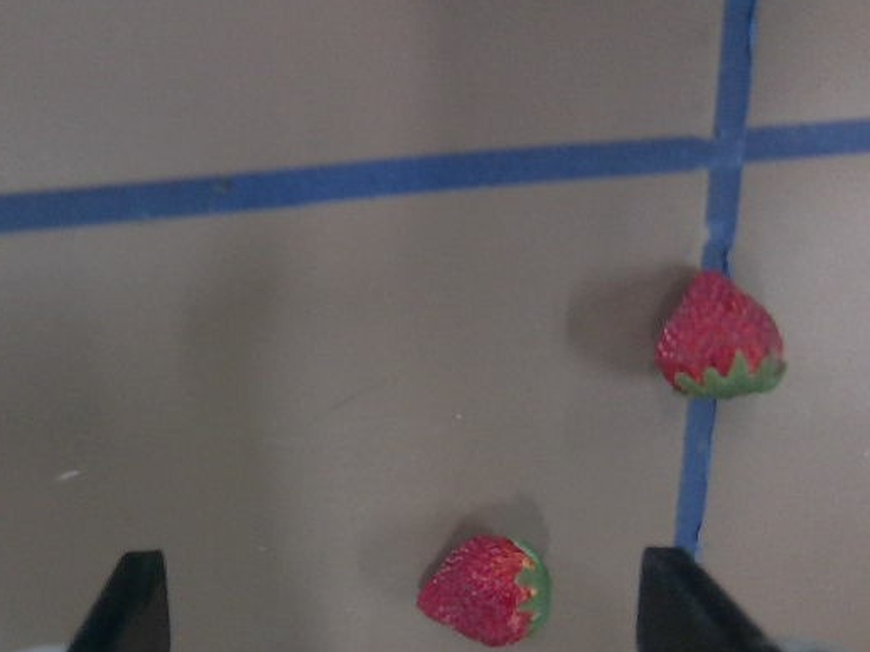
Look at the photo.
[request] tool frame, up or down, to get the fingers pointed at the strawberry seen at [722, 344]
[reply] up
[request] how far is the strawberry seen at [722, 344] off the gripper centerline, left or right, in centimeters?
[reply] 8.7 centimeters right
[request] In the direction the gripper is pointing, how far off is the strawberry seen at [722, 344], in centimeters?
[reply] 5.8 centimeters
